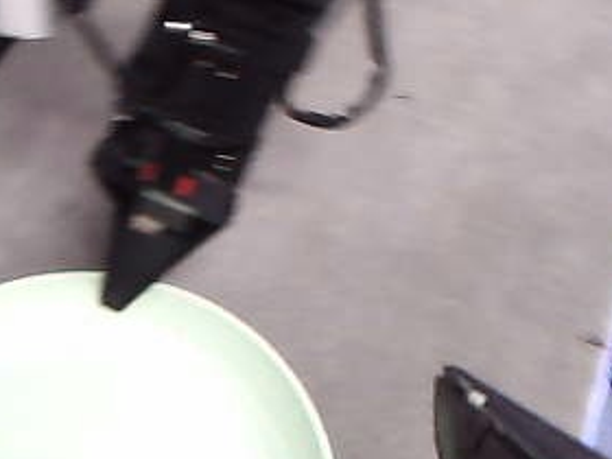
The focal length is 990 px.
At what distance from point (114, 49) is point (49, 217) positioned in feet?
0.385

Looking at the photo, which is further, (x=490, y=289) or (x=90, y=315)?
(x=490, y=289)

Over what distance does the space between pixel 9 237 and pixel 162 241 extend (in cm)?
10.9

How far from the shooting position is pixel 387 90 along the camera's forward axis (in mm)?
528

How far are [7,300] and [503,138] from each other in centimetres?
25.7

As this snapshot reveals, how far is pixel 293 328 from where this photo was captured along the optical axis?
44.6 centimetres

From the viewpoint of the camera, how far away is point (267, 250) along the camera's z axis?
18.49 inches

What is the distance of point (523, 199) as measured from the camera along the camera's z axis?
1.605 ft

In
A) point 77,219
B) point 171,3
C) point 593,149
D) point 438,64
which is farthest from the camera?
point 438,64

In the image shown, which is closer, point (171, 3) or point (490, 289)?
point (171, 3)

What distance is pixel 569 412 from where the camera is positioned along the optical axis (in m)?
0.428

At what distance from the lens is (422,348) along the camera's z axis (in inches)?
17.43

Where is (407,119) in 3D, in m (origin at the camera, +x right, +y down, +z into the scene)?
(0.052, -0.057, 0.517)

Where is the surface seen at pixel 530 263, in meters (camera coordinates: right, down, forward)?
(0.102, 0.015, 0.469)

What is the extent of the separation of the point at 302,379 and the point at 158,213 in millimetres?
98

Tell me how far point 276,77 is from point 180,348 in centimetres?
12.4

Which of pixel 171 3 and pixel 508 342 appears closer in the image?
pixel 171 3

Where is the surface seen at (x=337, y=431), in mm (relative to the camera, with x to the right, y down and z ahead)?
(13, 84, 419)

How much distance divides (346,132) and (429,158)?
0.144ft

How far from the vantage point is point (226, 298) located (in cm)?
45.4

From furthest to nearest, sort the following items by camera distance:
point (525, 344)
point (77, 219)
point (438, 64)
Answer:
point (438, 64) → point (77, 219) → point (525, 344)

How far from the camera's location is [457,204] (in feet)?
1.599

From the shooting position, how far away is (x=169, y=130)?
38.3 cm
